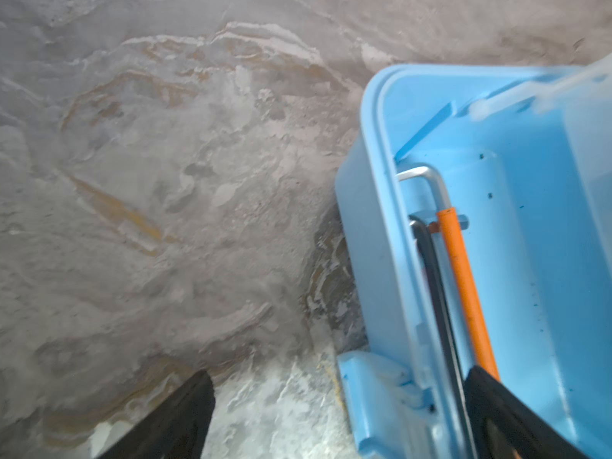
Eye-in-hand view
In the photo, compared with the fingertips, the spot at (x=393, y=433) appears lower.
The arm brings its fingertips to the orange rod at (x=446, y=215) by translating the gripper 0.068 m to the right, 0.027 m up and 0.084 m forward.
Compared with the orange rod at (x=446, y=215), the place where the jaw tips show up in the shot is lower.
